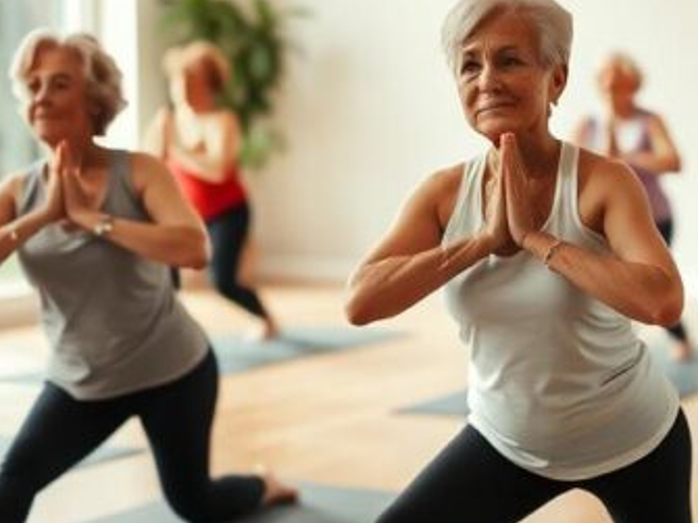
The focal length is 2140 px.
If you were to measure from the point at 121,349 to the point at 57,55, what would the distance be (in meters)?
0.59

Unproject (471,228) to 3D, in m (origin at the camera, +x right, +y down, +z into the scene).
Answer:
(0.18, -0.05, 3.10)

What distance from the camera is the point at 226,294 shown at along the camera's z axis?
7.79 m

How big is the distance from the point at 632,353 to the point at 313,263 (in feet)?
24.3

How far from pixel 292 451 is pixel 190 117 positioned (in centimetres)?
214

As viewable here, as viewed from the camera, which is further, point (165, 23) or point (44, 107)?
point (165, 23)

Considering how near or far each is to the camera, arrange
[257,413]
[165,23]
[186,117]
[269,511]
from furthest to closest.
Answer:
[165,23] → [186,117] → [257,413] → [269,511]

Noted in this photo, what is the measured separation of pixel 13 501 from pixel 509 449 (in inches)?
52.2

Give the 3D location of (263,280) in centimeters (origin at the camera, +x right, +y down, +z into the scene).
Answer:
(-42, 9, 1051)

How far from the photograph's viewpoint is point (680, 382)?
6.88 metres

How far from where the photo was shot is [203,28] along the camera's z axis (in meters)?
9.75

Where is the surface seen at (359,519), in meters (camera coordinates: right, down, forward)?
(0.02, 0.58, 4.82)

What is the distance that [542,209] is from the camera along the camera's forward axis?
3.09m

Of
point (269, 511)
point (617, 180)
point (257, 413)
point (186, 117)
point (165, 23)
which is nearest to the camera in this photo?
point (617, 180)

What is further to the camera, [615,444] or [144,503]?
[144,503]

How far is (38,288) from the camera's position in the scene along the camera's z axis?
4285 mm

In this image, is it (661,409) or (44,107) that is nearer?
(661,409)

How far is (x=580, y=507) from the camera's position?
5004mm

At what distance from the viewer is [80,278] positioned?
166 inches

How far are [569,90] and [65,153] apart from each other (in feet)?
19.2

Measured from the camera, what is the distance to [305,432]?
609cm

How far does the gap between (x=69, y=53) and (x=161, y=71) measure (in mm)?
5754

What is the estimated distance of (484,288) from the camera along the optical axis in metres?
3.10
